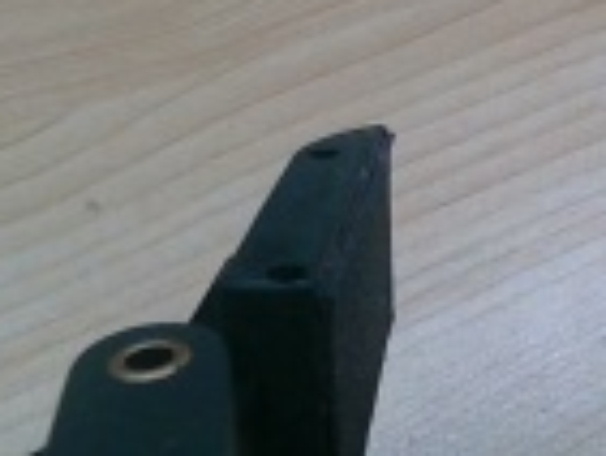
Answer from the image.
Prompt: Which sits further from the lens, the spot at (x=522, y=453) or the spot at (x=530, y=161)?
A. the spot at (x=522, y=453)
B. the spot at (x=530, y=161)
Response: B

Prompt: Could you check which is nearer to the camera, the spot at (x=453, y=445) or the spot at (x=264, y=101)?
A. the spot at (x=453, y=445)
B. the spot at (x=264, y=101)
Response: A

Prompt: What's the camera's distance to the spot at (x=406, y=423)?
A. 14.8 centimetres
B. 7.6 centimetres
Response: A

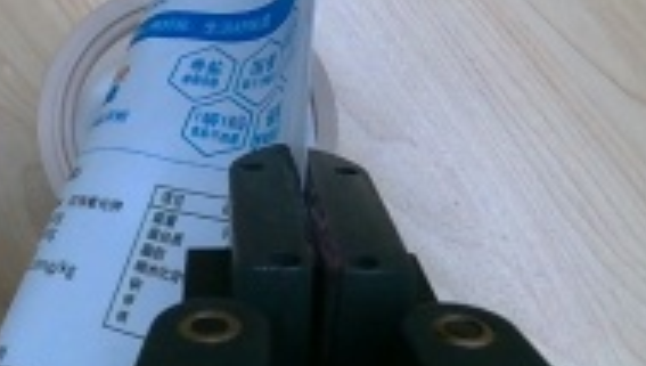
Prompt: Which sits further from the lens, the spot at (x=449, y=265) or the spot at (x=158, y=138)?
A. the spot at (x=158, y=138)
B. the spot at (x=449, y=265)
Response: B

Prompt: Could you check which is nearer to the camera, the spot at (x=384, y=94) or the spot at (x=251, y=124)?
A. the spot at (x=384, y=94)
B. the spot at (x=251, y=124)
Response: B

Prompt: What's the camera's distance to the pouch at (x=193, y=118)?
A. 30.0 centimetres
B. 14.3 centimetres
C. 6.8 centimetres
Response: B

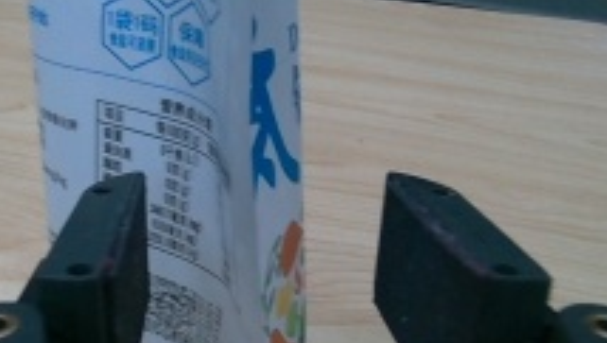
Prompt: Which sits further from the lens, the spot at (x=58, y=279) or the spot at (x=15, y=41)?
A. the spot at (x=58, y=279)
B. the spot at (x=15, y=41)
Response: B

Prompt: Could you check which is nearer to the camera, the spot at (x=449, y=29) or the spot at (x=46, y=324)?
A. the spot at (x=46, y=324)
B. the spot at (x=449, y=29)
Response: A

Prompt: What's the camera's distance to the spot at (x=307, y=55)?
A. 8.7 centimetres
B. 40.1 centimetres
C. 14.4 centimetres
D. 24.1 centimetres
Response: B

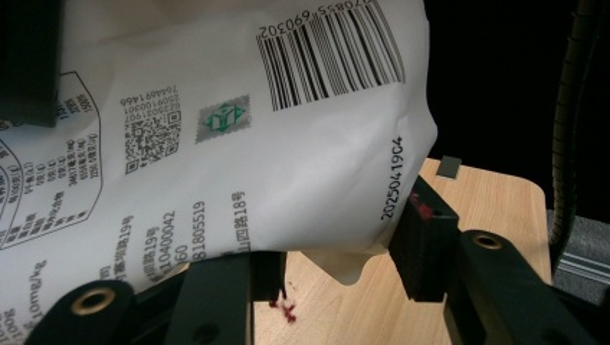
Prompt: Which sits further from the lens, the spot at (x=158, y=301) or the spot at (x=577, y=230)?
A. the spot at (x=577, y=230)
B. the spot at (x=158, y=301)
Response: A

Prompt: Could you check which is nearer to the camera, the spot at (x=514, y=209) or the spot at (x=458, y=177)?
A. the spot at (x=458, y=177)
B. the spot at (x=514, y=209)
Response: B

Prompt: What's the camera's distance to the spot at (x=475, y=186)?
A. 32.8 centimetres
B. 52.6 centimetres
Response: A

